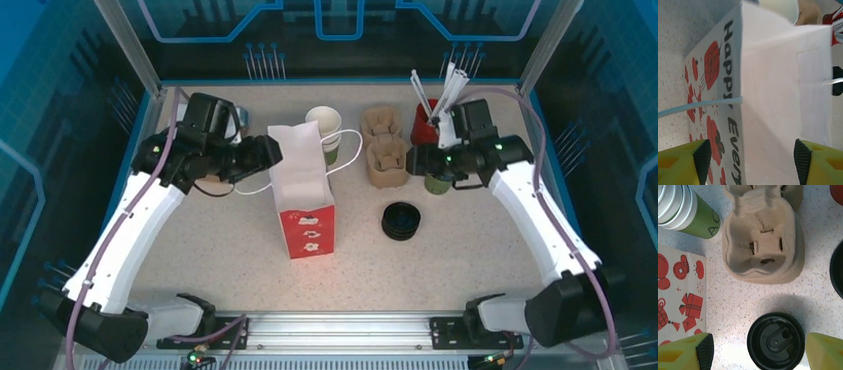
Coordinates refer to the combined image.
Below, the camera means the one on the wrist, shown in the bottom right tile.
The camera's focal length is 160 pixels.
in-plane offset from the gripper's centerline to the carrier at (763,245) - right by 1 centimeter, up by 2 centimeters
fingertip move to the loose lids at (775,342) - right by 3 centimeters, down by 13 centimeters, forward by 11 centimeters
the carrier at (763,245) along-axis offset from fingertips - 17 centimeters
